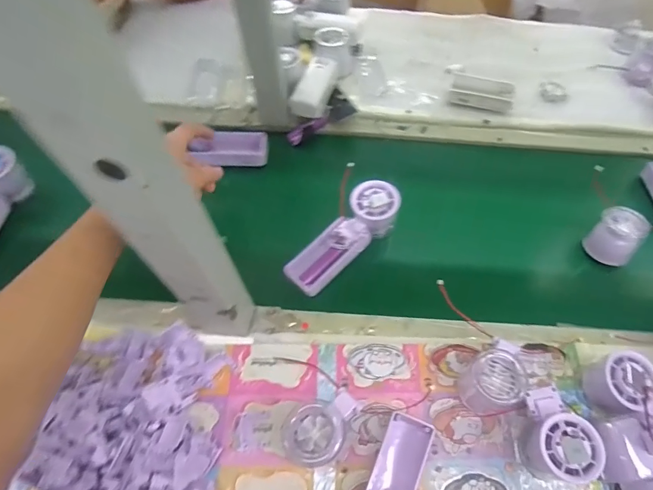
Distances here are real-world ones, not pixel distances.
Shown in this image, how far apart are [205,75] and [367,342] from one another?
516mm

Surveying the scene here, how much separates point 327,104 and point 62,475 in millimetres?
546

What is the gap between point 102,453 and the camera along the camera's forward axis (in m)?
0.364

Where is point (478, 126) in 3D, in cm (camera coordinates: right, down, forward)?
(24.4, -18.6, 62.5)

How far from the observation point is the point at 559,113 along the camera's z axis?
635 mm

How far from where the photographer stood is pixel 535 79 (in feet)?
2.180

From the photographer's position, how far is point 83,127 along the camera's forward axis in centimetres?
21.8

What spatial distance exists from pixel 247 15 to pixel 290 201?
0.268 meters

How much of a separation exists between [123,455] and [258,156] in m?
0.394

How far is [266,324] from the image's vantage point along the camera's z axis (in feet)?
1.517

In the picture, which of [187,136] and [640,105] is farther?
[640,105]

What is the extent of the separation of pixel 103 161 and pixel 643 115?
29.67 inches

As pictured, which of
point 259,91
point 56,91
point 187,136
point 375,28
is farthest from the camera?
point 375,28

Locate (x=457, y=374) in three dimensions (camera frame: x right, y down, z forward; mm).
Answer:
(146, 143, 414)

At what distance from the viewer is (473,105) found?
63.9 centimetres

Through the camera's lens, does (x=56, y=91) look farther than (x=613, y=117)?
No

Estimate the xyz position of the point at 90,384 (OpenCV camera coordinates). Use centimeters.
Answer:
(-23.0, 14.0, 41.4)

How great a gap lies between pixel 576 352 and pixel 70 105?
49.2cm

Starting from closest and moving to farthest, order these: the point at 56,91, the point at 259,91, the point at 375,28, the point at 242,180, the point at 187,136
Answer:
the point at 56,91, the point at 187,136, the point at 259,91, the point at 242,180, the point at 375,28

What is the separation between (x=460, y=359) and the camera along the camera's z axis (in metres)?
0.423

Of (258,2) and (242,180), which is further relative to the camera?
(242,180)

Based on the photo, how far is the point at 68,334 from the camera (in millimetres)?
328

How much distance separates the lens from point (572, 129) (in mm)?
621
